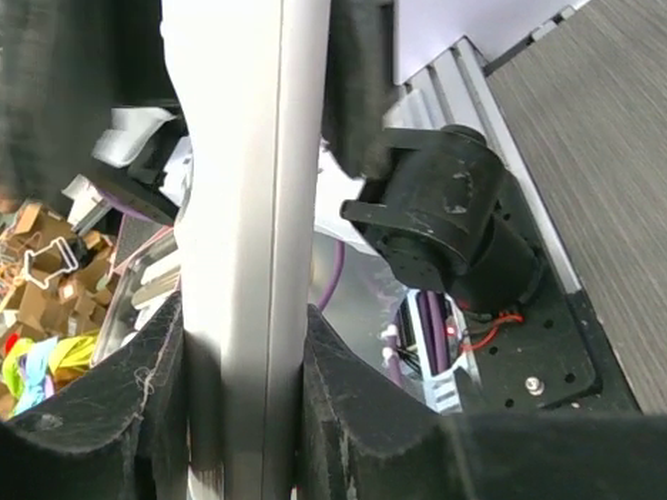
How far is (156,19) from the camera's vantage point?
14.5cm

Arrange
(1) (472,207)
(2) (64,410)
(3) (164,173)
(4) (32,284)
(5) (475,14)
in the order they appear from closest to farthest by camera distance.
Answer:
(2) (64,410) < (1) (472,207) < (3) (164,173) < (5) (475,14) < (4) (32,284)

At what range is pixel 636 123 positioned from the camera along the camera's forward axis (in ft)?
1.499

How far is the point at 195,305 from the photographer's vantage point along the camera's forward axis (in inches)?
4.16

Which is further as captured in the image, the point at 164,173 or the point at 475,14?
the point at 475,14

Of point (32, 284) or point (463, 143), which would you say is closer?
point (463, 143)

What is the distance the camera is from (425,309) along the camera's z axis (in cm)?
49.5

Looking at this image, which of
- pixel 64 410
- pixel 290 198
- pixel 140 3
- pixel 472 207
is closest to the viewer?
pixel 64 410

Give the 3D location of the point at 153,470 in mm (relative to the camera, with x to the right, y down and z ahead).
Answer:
(-23, 28, 76)

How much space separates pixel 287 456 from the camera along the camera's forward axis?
113mm

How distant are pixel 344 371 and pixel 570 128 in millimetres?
449

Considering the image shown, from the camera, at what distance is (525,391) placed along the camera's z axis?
39.9cm

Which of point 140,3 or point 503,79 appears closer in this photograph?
point 140,3

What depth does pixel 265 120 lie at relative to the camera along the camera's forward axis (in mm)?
91

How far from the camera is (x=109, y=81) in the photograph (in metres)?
0.133

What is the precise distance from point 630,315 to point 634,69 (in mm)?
201

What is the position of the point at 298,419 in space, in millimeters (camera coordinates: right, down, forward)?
(-7, 30, 111)

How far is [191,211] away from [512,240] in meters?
0.337

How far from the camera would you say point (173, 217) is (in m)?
0.503

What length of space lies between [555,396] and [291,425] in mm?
313

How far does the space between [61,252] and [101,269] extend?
13.73 inches

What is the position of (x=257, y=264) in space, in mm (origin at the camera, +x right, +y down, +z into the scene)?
(-12, 2, 98)

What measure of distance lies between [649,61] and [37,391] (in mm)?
2519
